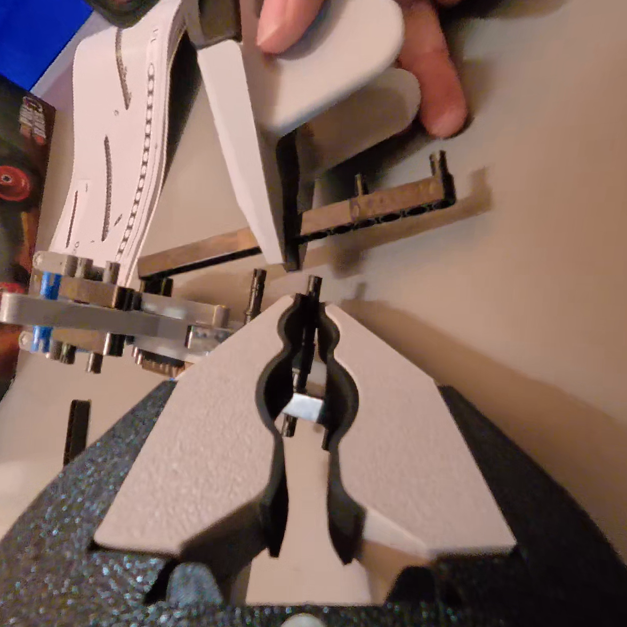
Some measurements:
The range from the camera to the white instruction booklet at (x=117, y=146) is 29.7 cm.
The range from the camera to the long black beam at (x=377, y=207) is 13.6 cm.
Looking at the point at (x=358, y=180) and the beige table at (x=599, y=362), the one further back is the point at (x=358, y=180).
The front-to-back separation from the point at (x=256, y=434) back to the point at (x=337, y=87) is 5.0 cm.
Along the camera's viewing axis, the part-built lego model at (x=105, y=318) is 14.0 cm out.
Straight-line distance, the part-built lego model at (x=105, y=318) to the white instruction booklet at (x=117, y=146): 20.3 cm.
